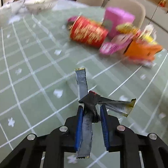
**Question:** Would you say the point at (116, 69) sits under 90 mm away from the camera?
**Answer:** No

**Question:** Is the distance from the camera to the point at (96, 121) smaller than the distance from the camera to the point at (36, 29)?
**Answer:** Yes

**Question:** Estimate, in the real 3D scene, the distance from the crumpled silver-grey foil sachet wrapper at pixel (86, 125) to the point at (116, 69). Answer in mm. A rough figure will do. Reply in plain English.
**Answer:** ~171 mm

